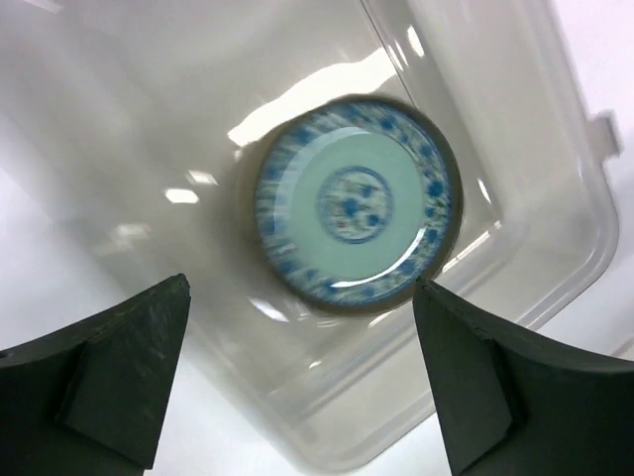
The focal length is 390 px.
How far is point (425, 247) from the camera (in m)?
0.29
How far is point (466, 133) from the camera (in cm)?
35.5
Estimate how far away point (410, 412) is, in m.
0.29
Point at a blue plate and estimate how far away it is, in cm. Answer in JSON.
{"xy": [360, 193], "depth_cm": 28.3}
